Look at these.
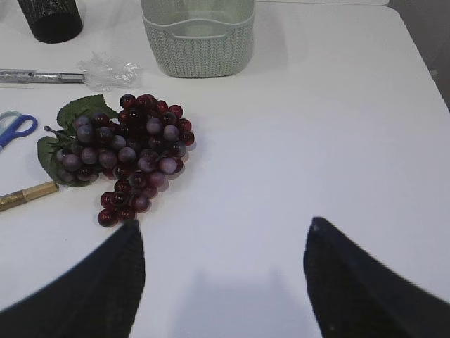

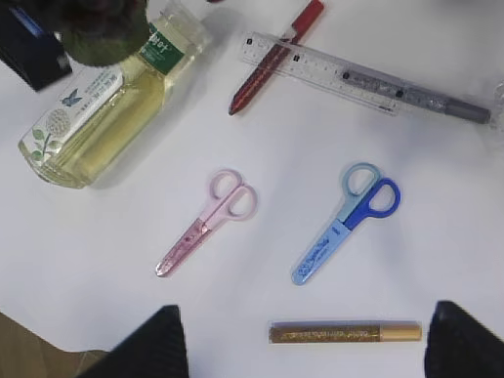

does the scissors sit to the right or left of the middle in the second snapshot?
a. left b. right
b
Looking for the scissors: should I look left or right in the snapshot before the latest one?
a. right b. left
b
